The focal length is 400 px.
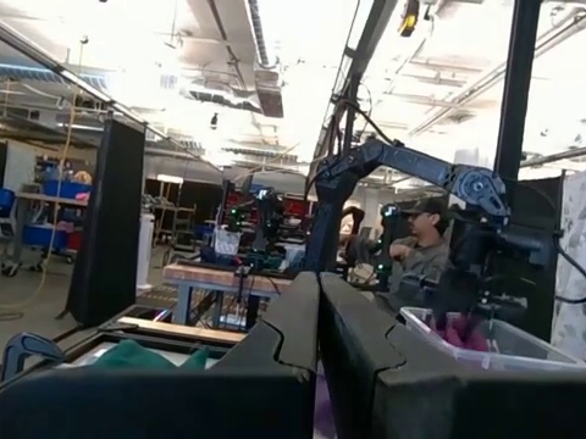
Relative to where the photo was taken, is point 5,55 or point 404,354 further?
point 5,55

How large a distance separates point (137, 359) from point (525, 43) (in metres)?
0.911

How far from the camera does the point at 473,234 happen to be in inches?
22.87

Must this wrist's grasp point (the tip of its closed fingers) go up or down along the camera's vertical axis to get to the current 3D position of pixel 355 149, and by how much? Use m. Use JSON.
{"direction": "up", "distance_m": 0.146}

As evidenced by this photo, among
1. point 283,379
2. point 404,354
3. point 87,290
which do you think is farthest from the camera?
point 87,290

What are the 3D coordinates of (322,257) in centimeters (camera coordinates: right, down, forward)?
(5.5, 7.2, 74.4)

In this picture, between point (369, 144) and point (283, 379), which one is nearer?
point (283, 379)

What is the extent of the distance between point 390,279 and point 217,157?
13.492 ft

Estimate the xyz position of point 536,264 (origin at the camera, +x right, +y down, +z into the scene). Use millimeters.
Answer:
(328, 60, 535)

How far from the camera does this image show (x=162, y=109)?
558.6 cm

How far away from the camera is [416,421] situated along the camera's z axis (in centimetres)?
4.8

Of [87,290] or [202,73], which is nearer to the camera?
[87,290]

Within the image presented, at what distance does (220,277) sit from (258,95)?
390.8 centimetres

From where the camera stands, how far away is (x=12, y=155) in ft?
16.203

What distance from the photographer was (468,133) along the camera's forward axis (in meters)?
5.123

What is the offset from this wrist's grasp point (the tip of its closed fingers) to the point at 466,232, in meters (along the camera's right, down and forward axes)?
(0.248, -0.001, 0.478)

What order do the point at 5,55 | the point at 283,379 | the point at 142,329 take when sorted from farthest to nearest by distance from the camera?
the point at 5,55
the point at 142,329
the point at 283,379

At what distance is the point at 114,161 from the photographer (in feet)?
11.474

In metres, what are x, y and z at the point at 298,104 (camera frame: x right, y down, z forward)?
(0.070, -1.577, 5.429)

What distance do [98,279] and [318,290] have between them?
3749 mm

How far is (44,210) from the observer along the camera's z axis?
16.628ft

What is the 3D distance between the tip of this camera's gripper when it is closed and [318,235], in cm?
63.9

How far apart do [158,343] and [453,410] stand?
2.774 feet

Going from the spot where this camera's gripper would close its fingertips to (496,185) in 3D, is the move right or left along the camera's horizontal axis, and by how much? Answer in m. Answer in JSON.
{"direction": "right", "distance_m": 0.283}

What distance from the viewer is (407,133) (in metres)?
5.368

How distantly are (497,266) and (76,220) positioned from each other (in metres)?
5.448

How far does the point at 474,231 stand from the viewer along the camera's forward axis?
0.581 metres
